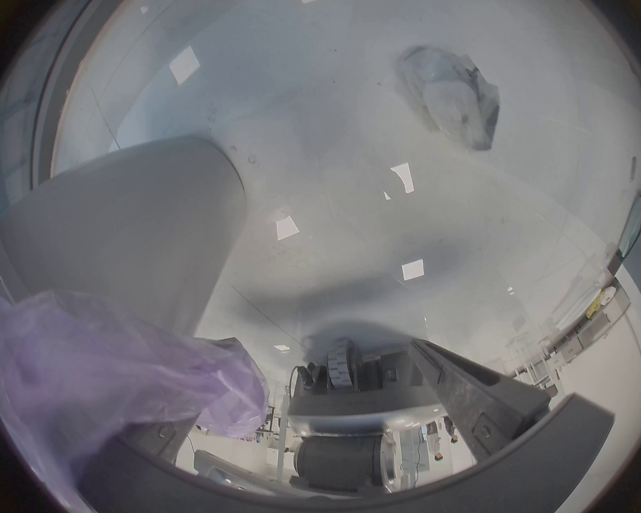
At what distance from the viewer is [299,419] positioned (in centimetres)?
35.1

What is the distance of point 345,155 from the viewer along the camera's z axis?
199mm

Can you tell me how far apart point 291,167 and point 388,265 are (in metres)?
0.22

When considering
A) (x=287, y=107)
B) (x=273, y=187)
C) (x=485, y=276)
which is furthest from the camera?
(x=485, y=276)

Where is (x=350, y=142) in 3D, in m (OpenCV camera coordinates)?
(0.034, -0.133, 0.188)

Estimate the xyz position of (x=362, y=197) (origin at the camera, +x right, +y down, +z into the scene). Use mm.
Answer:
(55, -79, 232)

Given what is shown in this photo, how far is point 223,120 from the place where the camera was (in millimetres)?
169

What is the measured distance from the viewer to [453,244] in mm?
269

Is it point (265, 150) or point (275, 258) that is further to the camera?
point (275, 258)

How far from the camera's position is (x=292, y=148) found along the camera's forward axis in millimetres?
195

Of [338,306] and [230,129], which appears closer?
[230,129]

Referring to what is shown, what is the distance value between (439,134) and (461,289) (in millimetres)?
334

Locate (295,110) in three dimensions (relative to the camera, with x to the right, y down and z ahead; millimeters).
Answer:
(-28, -161, 167)

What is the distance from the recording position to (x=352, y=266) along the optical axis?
0.31 m

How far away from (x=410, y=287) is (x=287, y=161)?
0.32 m

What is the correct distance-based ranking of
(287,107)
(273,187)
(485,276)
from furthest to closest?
(485,276) > (273,187) > (287,107)

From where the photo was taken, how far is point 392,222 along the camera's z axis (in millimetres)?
252

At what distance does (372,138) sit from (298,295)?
30.7cm

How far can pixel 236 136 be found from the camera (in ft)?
0.60

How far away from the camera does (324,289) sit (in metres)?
0.35

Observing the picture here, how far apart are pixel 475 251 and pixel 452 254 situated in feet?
0.18

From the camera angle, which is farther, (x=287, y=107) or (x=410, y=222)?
(x=410, y=222)

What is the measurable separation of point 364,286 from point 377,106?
0.29 meters
